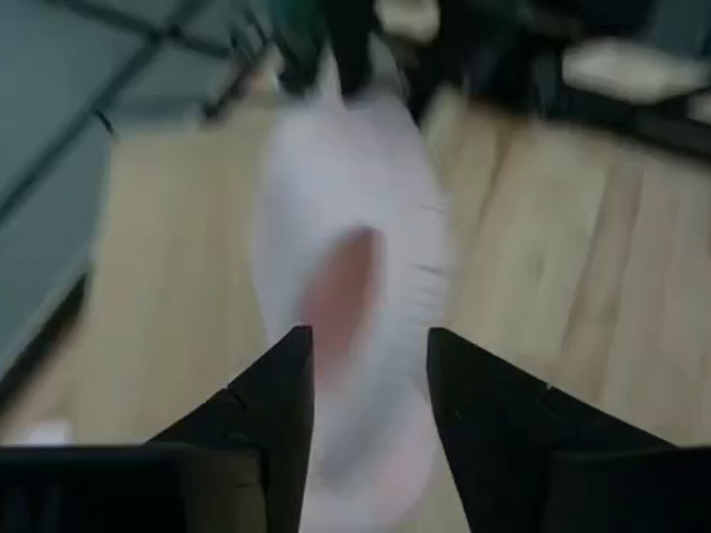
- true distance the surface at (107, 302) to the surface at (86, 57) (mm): 2052
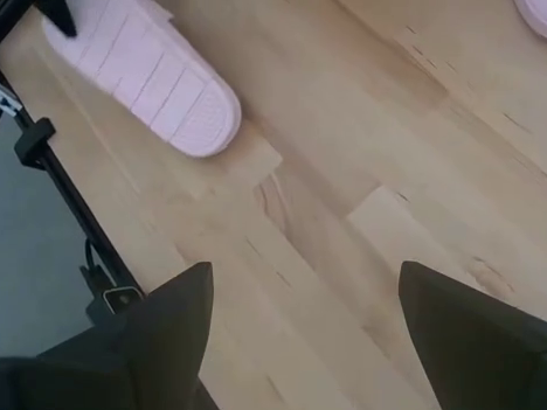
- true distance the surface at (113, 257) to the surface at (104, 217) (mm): 47
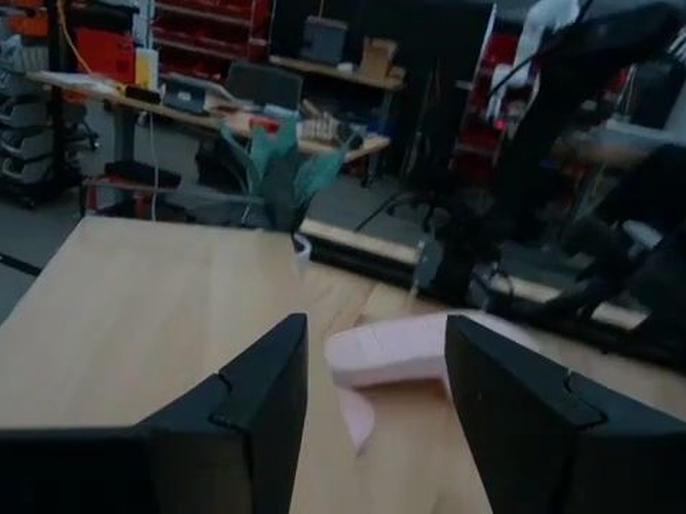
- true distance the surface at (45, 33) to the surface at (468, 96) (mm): 3214
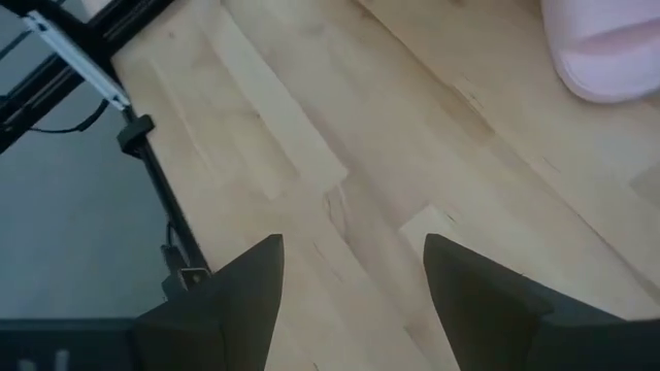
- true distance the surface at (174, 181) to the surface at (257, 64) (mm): 192
